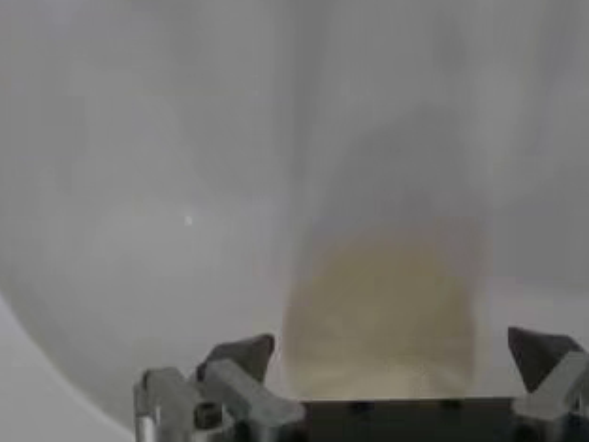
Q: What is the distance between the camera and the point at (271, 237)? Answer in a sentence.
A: The camera is separated from the point at (271, 237) by 10.0 inches.
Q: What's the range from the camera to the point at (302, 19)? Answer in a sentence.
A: The estimated depth of the point at (302, 19) from the camera is 9.5 inches.
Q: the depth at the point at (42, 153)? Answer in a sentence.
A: From the look of it, the point at (42, 153) is 9.4 inches from the camera.
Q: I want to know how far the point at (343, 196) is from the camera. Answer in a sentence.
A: The point at (343, 196) lies at roughly 10.0 inches from the camera.
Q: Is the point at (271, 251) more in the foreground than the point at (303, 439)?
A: No.
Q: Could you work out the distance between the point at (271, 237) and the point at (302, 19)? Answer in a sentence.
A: Between the point at (271, 237) and the point at (302, 19), the distance is 3.4 inches.
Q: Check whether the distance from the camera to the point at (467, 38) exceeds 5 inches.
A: Yes.
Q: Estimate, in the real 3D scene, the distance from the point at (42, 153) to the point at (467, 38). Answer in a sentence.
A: The straight-line distance between the point at (42, 153) and the point at (467, 38) is 6.7 inches.
